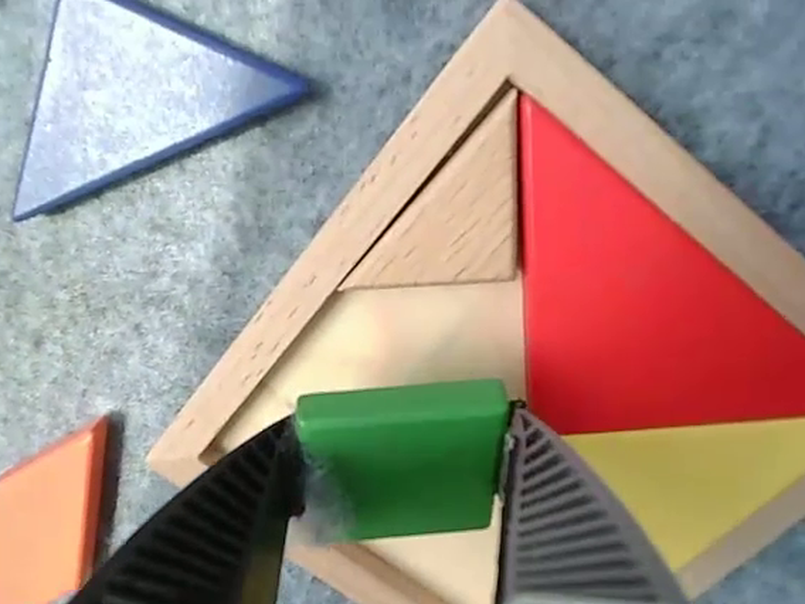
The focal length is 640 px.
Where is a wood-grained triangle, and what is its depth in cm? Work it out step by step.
Pixel: (452, 213)
Endpoints: (423, 189), (516, 269)
Span in the image = sqrt((516 - 423)^2 + (269 - 189)^2) = 123 px
Real span: about 2.3 cm
Distance from the camera = focal length * real span / span in the image = 640 * 2.3 / 123 = 12.0 cm
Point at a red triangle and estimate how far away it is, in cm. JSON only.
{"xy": [622, 298], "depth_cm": 12.2}
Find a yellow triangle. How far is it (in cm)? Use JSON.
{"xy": [665, 484], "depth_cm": 13.7}
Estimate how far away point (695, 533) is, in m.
0.14
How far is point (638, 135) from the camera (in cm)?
11.2
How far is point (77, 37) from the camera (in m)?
0.11
